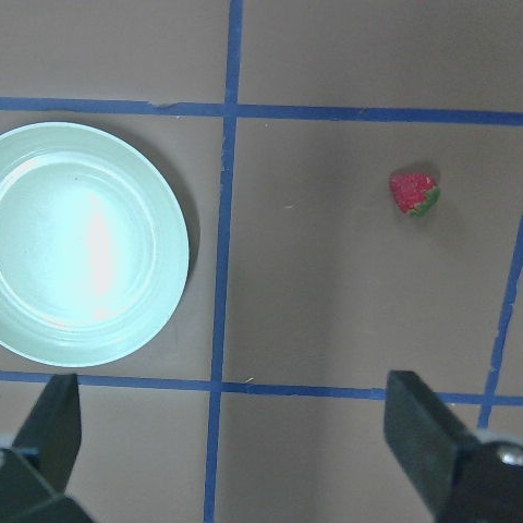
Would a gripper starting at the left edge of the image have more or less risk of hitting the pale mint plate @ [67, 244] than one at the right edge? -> more
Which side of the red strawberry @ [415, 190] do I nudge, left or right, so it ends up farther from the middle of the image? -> left
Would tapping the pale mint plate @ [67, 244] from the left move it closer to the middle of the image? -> yes
